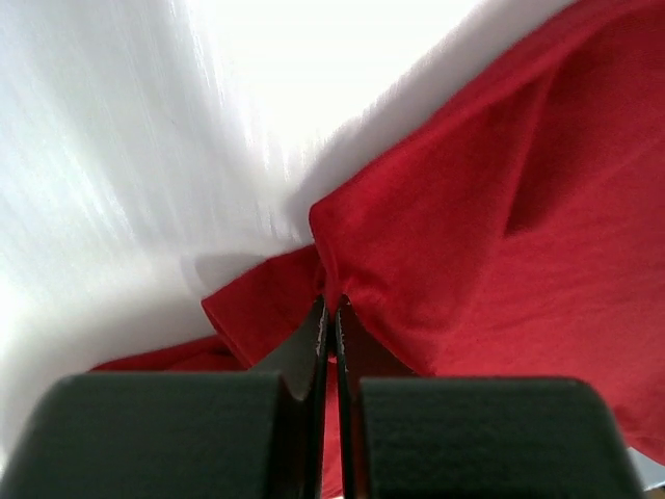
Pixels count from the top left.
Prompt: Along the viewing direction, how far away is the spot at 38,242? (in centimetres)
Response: Close to 12.4cm.

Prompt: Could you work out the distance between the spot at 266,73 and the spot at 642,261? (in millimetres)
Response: I get 220mm.

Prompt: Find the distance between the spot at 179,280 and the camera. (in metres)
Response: It's about 0.147m away.

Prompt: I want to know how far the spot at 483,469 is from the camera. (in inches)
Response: Its depth is about 1.2in.

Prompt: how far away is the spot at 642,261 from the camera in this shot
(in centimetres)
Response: Roughly 21.7cm from the viewpoint.

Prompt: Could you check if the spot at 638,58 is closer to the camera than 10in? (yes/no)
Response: Yes

